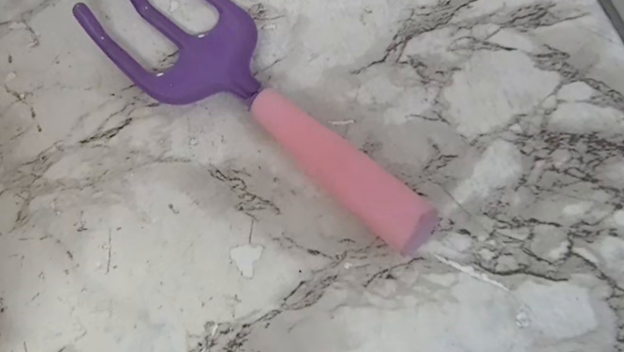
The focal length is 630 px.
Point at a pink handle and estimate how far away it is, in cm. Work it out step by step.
Position in the image: (405, 220)
Edges: (254, 99), (427, 237)
Apparent size = √((427 − 254)² + (237 − 99)²) = 221 px
Real size ≈ 10.3 cm
Distance from the camera = focal length × real size / apparent size = 630 × 10.3 / 221 = 29.4 cm
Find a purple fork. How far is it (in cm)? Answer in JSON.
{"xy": [211, 67], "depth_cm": 34.3}
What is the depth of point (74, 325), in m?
0.300
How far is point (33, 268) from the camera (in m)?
0.315
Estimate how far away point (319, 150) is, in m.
0.303
